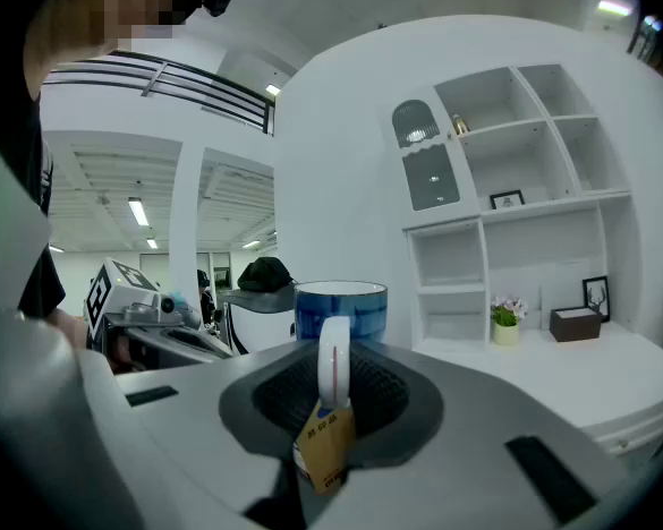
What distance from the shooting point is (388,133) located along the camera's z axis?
0.633 meters

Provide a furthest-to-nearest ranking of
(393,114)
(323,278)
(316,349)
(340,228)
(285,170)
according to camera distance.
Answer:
1. (285,170)
2. (323,278)
3. (340,228)
4. (393,114)
5. (316,349)

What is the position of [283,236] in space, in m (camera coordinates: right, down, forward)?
(-0.469, -0.282, 1.637)

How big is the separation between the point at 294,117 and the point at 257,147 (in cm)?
53.1

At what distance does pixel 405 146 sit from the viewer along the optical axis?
59.5 centimetres

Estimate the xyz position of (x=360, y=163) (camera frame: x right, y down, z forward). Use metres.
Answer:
(0.194, -0.678, 1.026)

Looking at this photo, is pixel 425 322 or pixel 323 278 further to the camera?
pixel 323 278

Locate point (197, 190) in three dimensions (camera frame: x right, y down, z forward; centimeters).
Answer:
(-113.2, -61.0, 116.5)

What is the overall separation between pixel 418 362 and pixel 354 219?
42.67 inches

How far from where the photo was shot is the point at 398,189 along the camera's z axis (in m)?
0.641

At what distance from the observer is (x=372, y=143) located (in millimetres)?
956

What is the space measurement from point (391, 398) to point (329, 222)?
48.66 inches

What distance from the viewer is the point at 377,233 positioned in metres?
0.990

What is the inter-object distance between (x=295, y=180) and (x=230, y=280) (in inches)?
225.26

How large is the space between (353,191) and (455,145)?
27.44 inches

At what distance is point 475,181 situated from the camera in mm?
606

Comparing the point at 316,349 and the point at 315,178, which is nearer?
the point at 316,349

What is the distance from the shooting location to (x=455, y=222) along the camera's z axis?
0.522 meters

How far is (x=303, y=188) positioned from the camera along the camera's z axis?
4.671ft

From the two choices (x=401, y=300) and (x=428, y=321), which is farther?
(x=401, y=300)

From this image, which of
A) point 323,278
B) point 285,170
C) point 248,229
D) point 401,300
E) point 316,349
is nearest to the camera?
point 316,349

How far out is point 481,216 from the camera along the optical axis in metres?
0.460

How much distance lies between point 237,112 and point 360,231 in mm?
2366
